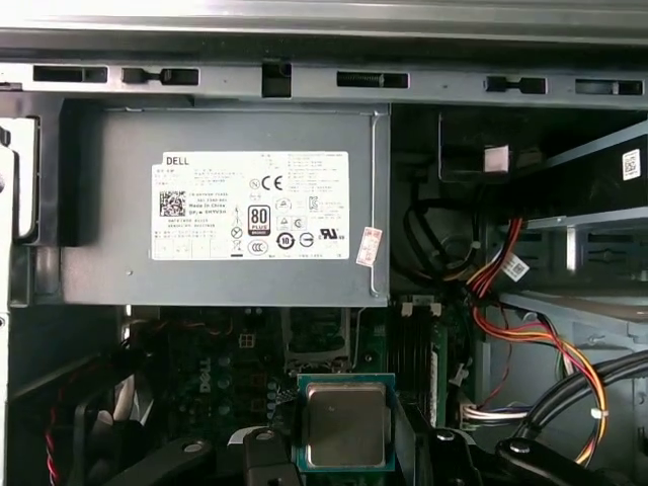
The estimate for the length of the grey power supply at (223, 203) is twelve centimetres.
Measured across, the grey power supply at (223, 203) comes to eight centimetres.
From the lens, the grey power supply at (223, 203) is about sixteen centimetres away.
